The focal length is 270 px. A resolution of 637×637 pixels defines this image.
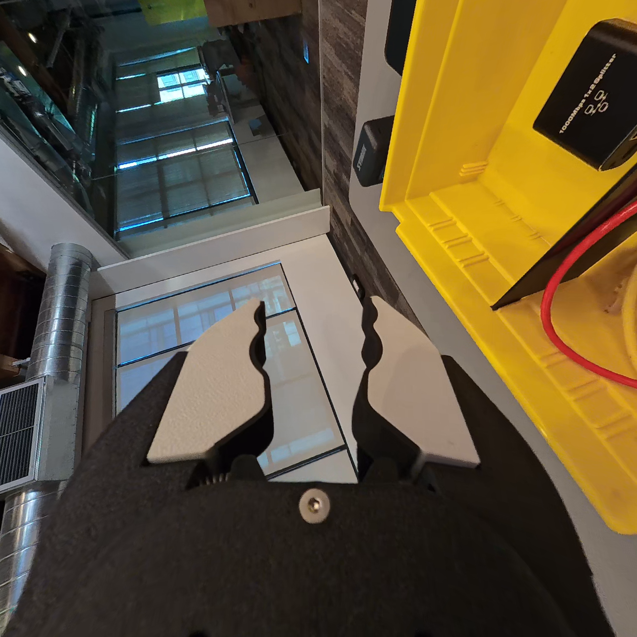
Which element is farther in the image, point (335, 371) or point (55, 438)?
point (335, 371)

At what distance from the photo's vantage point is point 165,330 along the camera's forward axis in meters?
3.07

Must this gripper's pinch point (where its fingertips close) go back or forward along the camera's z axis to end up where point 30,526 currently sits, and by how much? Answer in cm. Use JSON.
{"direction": "forward", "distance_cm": 146.4}

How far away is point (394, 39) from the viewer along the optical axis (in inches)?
12.56

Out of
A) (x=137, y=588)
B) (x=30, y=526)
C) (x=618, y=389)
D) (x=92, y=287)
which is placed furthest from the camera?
(x=92, y=287)

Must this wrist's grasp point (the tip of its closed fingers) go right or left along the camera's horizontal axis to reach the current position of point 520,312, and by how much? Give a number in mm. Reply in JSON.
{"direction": "right", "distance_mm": 152}

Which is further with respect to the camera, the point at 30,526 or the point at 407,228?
the point at 30,526

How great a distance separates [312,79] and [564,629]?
3.36 meters

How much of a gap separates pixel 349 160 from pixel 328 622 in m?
2.63

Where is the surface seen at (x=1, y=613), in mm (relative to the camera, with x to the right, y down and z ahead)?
(-1671, 1552, 1407)

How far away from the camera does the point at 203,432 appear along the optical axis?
2.58 inches

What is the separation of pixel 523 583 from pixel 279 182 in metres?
4.60

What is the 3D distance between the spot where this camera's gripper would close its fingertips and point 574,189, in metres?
0.21

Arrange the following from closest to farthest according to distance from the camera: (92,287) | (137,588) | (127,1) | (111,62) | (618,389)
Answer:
(137,588)
(618,389)
(92,287)
(127,1)
(111,62)

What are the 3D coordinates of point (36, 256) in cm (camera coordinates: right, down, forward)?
(-278.8, -61.5, 264.4)

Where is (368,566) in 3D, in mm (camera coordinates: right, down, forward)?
(8, 39, 42)

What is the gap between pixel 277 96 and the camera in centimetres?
388.0

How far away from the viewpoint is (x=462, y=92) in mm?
197

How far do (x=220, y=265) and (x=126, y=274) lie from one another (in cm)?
101.8

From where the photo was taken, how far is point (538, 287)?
0.642 ft

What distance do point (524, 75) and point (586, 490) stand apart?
0.28m

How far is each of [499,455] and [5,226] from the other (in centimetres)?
367.2

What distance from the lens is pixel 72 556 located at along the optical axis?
45 millimetres

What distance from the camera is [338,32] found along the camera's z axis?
1795 mm

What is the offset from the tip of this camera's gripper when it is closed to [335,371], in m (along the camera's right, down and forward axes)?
(0.175, 0.542, 2.568)

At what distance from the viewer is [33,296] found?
9.366ft

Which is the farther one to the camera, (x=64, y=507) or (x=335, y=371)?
(x=335, y=371)
